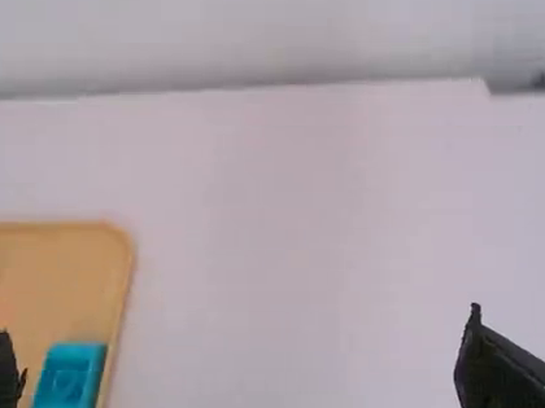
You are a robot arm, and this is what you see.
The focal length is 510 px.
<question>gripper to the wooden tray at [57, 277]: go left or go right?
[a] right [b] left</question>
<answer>b</answer>
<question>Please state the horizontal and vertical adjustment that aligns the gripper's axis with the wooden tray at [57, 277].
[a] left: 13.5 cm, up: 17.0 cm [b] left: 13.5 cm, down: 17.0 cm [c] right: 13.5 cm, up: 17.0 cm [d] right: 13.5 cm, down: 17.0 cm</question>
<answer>b</answer>
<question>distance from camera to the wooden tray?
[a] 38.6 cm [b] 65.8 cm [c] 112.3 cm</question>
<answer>a</answer>
